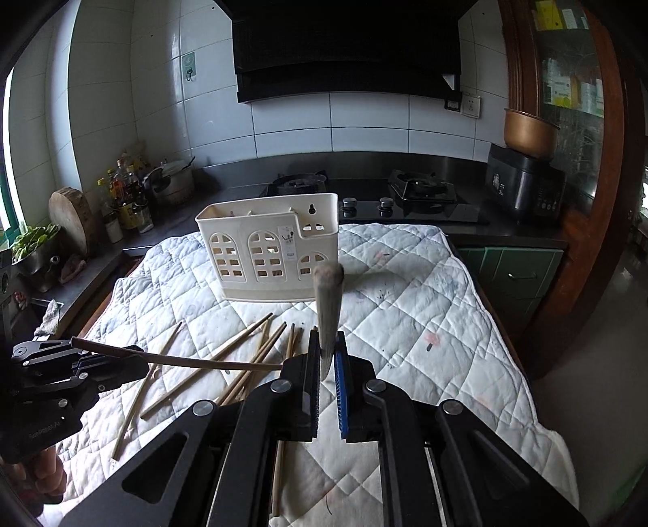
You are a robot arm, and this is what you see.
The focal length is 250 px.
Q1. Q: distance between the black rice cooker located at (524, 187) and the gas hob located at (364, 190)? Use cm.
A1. 58.2 cm

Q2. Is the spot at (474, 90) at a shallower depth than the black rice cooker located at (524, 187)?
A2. No

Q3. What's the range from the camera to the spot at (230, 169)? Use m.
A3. 1.000 m

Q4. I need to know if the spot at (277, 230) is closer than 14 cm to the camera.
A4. No

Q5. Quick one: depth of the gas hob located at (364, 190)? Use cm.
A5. 87.5 cm

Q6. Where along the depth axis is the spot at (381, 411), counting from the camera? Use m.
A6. 0.071 m

